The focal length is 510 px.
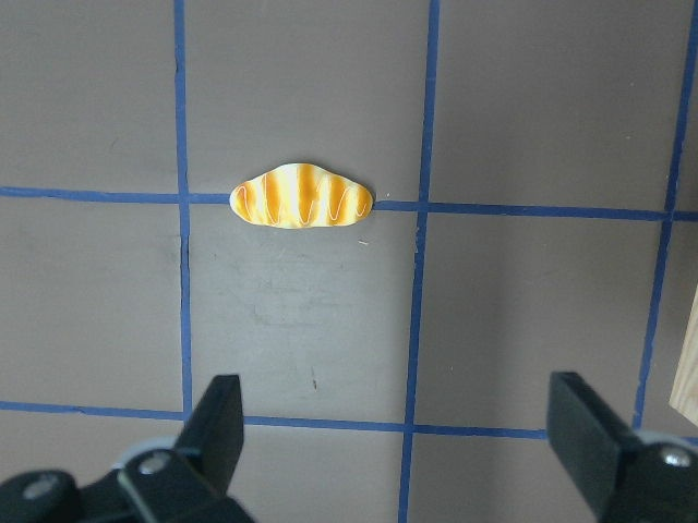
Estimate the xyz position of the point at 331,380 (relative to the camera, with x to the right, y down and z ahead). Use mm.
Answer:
(-29, 128, 539)

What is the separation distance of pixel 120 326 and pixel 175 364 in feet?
0.227

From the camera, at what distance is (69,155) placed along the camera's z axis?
50.5 cm

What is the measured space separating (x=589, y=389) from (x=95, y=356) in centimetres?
54.0

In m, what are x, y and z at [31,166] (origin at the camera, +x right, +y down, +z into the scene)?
(-0.327, -0.094, 0.508)

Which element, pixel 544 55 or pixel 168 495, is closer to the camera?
pixel 168 495

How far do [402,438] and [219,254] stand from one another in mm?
275

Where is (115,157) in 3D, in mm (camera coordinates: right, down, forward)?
(-240, -101, 504)

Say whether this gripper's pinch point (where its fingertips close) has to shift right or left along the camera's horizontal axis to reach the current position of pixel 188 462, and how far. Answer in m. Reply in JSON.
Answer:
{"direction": "left", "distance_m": 0.046}

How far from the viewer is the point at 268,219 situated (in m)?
0.479

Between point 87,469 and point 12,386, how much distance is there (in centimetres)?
12.3

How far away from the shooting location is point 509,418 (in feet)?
1.771

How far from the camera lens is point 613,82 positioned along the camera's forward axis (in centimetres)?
47.5

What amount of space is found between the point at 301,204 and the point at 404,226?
105mm

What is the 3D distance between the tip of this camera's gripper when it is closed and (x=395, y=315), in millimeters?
366

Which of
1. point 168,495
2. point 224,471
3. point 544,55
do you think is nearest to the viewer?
point 168,495

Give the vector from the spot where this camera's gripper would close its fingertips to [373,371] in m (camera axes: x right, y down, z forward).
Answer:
(0.005, 0.078, 0.376)

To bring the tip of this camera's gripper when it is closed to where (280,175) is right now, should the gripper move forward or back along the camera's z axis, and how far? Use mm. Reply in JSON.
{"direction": "forward", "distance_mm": 314}

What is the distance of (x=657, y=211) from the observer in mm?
495

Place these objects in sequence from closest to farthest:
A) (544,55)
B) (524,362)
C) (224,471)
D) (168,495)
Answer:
(168,495), (224,471), (544,55), (524,362)

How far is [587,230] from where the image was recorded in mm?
501

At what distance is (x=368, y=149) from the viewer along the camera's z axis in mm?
494

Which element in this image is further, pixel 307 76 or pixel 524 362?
pixel 524 362

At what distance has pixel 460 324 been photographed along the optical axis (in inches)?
20.58

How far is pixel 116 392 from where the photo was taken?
551 mm

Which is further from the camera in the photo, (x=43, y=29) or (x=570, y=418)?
(x=43, y=29)

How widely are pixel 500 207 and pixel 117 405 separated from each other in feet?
1.495
